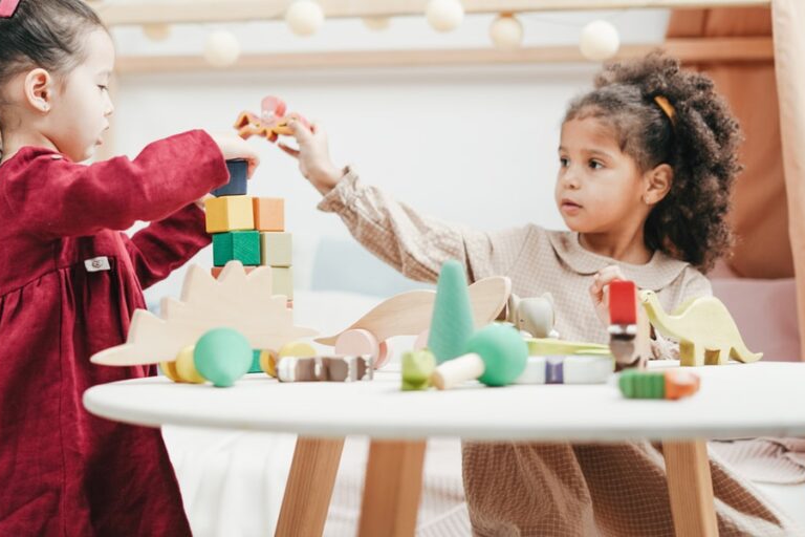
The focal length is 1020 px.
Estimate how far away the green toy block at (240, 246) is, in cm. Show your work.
Edges: (212, 248), (261, 248)
True size ≈ 4.6 cm
Apparent size = 261 - 212 = 49 px
Depth = focal length · true size / apparent size = 1020 · 4.6 / 49 = 95.8 cm
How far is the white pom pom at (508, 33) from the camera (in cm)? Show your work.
Edges: (506, 13), (506, 49)
True size ≈ 6.3 cm
Apparent size = 49 - 13 = 36 px
Depth = focal length · true size / apparent size = 1020 · 6.3 / 36 = 178.5 cm
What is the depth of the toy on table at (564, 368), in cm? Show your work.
Edges: (524, 369), (614, 368)
True size ≈ 6.5 cm
Apparent size = √((614 - 524)² + (369 - 368)²) = 90 px
Depth = focal length · true size / apparent size = 1020 · 6.5 / 90 = 73.7 cm
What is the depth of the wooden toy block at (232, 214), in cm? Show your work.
Edges: (204, 213), (254, 213)
True size ≈ 4.7 cm
Apparent size = 254 - 204 = 50 px
Depth = focal length · true size / apparent size = 1020 · 4.7 / 50 = 95.9 cm
